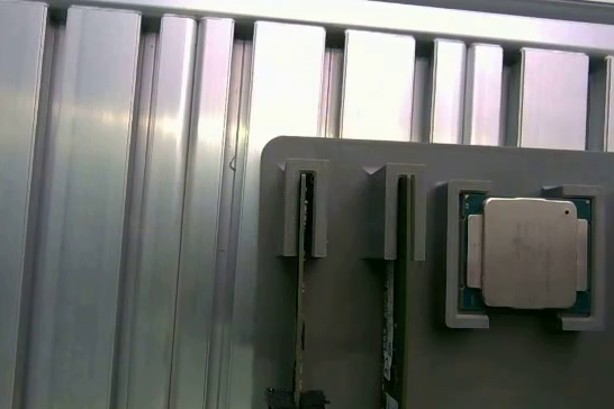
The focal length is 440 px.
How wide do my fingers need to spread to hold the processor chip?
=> Best guess: 5.2 centimeters.
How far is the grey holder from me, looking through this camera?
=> Roughly 17.9 centimeters from the viewpoint.
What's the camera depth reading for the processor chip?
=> Around 17.1 centimeters.
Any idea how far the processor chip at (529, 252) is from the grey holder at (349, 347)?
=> The distance is about 7.9 centimeters.
